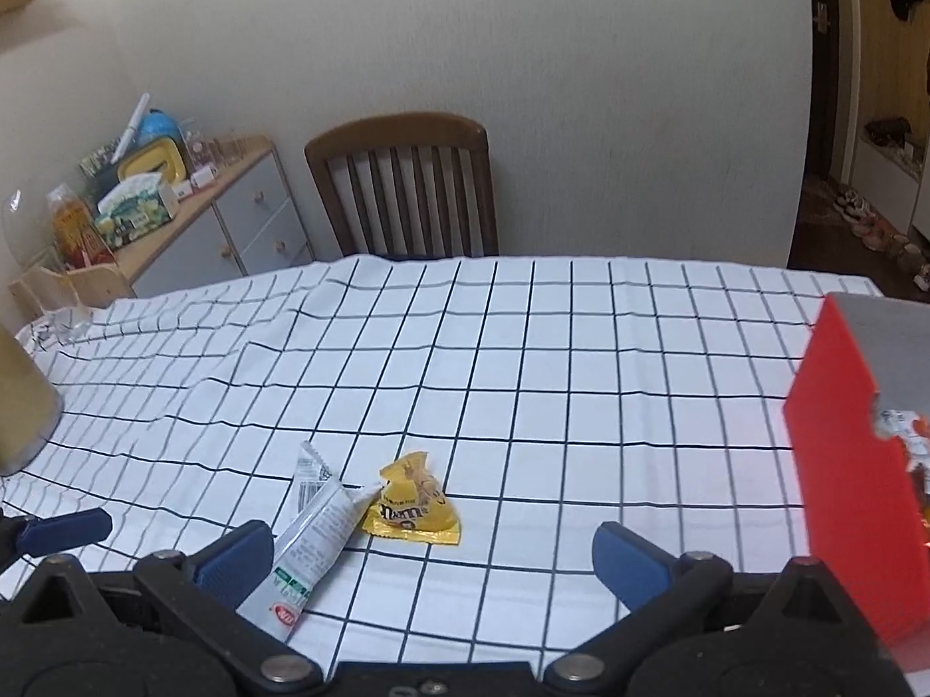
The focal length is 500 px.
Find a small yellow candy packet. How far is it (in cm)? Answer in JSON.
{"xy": [410, 507], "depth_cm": 28.3}
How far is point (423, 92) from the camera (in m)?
0.907
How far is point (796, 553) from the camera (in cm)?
23.0
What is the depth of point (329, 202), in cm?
110.4
